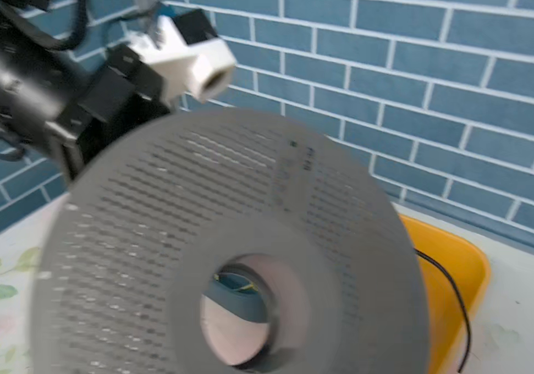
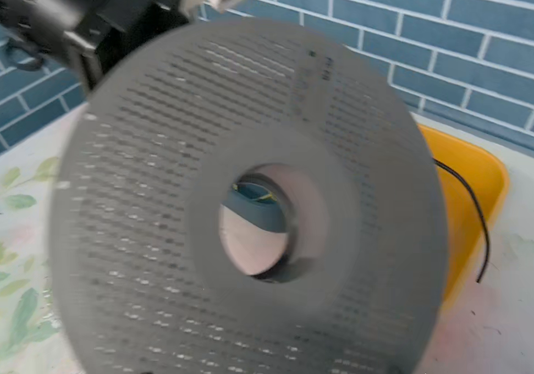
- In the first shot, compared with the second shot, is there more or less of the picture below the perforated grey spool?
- less
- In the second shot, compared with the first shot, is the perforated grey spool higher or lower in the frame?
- higher
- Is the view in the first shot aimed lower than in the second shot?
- no
